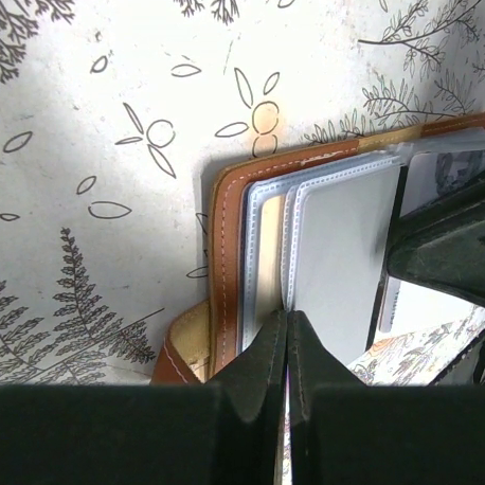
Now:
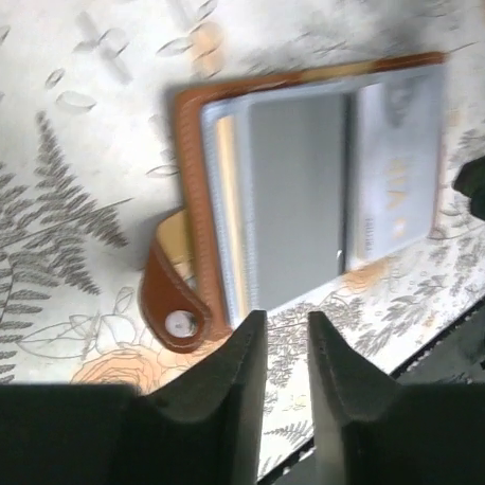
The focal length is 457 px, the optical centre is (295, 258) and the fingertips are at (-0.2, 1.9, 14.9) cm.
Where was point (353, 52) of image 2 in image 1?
[413, 114]
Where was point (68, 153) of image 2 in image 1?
[94, 271]
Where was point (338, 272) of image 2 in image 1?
[365, 349]
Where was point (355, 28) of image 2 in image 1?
[419, 88]
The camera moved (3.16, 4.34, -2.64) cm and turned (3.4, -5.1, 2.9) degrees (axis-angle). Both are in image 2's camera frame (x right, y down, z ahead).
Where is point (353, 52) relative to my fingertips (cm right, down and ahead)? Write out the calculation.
In image 1: (413, 114)
Lens distortion: small
Corrected for the turn = (413, 114) rotated by (-3.4, 5.1, -2.9) degrees = (448, 133)
Disparity in x = 448 - 353 = 95 px
Pixels from centre = 448 - 295 = 153 px
Depth = (focal length × move right - pixels from centre × move ahead) / disparity = (457 × 3.16 - 153 × (-2.64)) / 95 = (1444.12 - (-403.92)) / 95 = 1848.04 / 95 = 19.5 cm
Right of the camera = (x - centre x) × depth / focal length = (353 - 295) × 19.5 / 457 = 2.5 cm
Down from the camera = (y - centre y) × depth / focal length = (52 - 258) × 19.5 / 457 = -8.8 cm
From the fingertips = (right, down, depth) - fingertips = (2.5, -8.8, 19.5) - (-0.2, 1.9, 14.9) = (2.7, -10.7, 4.6) cm
Between the fingers? no
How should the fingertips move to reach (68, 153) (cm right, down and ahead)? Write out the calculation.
In image 1: (94, 271)
Lens distortion: small
Corrected for the turn = (94, 271) rotated by (-3.4, 5.1, -2.9) degrees = (142, 306)
Disparity in y = 306 - 153 = 153 px
Pixels from centre = 306 - 258 = 48 px
Depth = (focal length × move down - pixels from centre × move ahead) / disparity = (457 × 4.34 - 48 × (-2.64)) / 153 = (1983.38 - (-126.72)) / 153 = 2110.1 / 153 = 13.8 cm
Right of the camera = (x - centre x) × depth / focal length = (68 - 295) × 13.8 / 457 = -6.9 cm
Down from the camera = (y - centre y) × depth / focal length = (153 - 258) × 13.8 / 457 = -3.2 cm
From the fingertips = (right, down, depth) - fingertips = (-6.9, -3.2, 13.8) - (-0.2, 1.9, 14.9) = (-6.7, -5.1, -1.1) cm
Between the fingers? no
